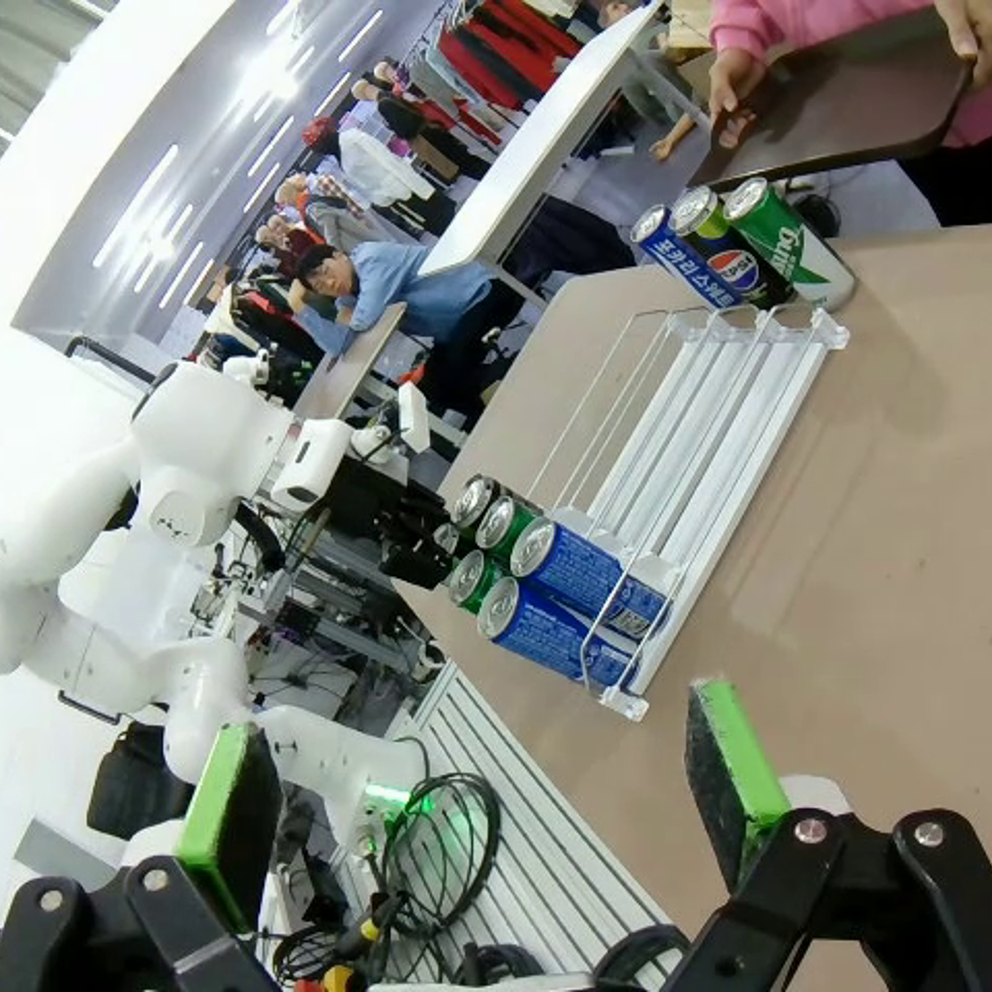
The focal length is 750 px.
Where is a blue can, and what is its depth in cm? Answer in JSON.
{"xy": [521, 621], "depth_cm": 55.9}
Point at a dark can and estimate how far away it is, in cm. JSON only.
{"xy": [695, 215], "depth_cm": 65.0}
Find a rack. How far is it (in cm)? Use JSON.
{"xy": [701, 397], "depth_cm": 73.7}
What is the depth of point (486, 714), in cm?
106.4
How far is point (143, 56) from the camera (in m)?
3.50
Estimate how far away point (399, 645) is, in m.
2.90
